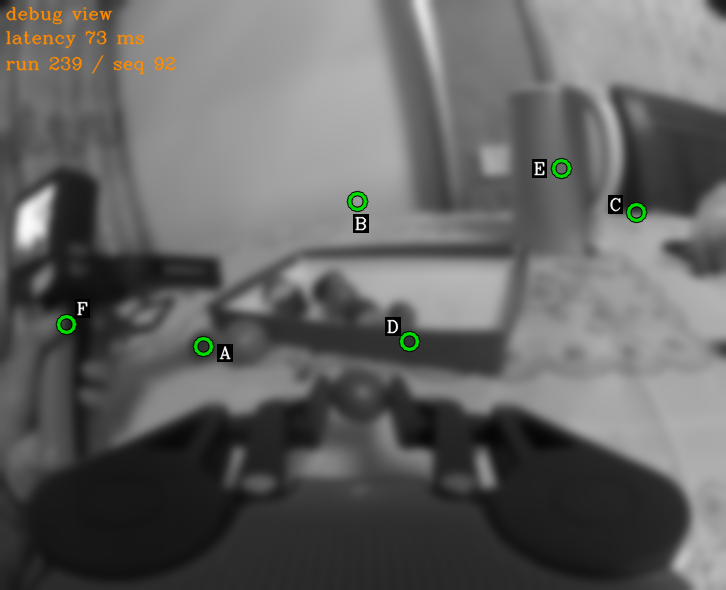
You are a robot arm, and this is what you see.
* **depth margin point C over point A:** 46.8 centimetres
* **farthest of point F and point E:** Point E
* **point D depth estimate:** 23.8 centimetres
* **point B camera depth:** 109.2 centimetres
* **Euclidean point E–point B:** 79.7 centimetres
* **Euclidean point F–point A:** 15.6 centimetres
